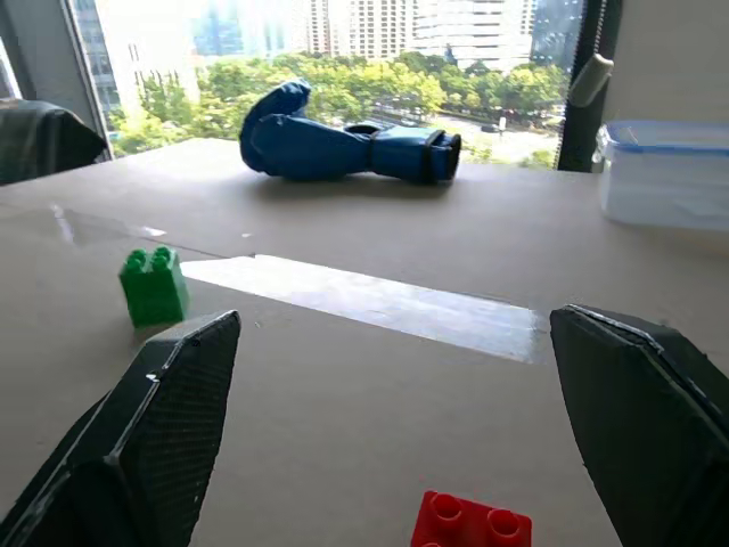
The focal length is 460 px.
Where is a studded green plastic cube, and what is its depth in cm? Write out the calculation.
Position in the image: (153, 282)
Opposite edges: (144, 251), (164, 322)
Size in pixels = √((164 - 144)² + (322 - 251)²) = 74 px
Physical size ≈ 4.9 cm
Distance from the camera = focal length · physical size / size in pixels = 460 · 4.9 / 74 = 30.5 cm
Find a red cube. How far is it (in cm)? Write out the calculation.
Position in the image: (451, 521)
Opposite edges: (417, 519), (529, 519)
Size in pixels = 529 - 417 = 112 px
Physical size ≈ 3.3 cm
Distance from the camera = focal length · physical size / size in pixels = 460 · 3.3 / 112 = 13.6 cm
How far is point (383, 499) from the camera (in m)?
0.17
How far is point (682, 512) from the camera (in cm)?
6.1
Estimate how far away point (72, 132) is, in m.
0.89
